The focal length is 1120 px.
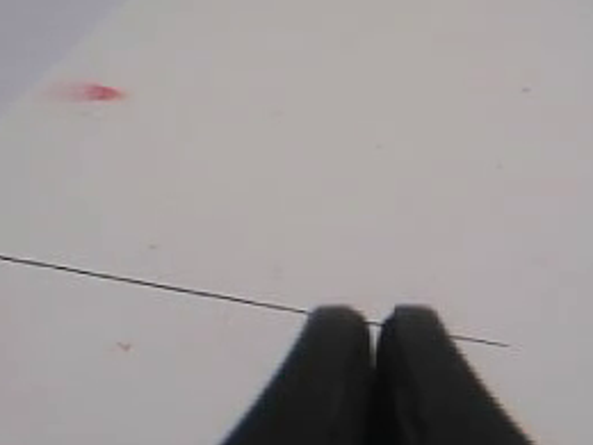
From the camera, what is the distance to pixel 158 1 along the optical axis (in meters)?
0.557

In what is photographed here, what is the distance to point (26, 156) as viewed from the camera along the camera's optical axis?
455 mm

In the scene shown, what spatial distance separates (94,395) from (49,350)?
0.026 metres

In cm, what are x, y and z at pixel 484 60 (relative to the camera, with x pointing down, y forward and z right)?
(-7.7, 52.5, 8.9)

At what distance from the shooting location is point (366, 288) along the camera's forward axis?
0.400 metres

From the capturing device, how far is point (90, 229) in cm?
42.1

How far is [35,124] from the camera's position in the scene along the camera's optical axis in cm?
47.3

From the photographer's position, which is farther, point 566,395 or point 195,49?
point 195,49

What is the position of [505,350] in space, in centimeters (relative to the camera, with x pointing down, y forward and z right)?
(4.3, 38.0, 7.0)

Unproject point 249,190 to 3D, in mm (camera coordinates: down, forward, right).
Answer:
(-13, 442, -18)

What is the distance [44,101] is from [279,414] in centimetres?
41.3

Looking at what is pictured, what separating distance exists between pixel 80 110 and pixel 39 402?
0.527 ft

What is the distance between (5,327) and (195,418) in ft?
0.248

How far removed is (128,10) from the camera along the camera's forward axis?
550 millimetres

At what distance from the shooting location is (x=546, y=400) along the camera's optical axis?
0.363 m

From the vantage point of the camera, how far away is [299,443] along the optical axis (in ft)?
0.289

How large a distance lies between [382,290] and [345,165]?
2.95 inches

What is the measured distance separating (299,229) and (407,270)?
0.045m

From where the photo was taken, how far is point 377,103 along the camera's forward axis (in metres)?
0.493
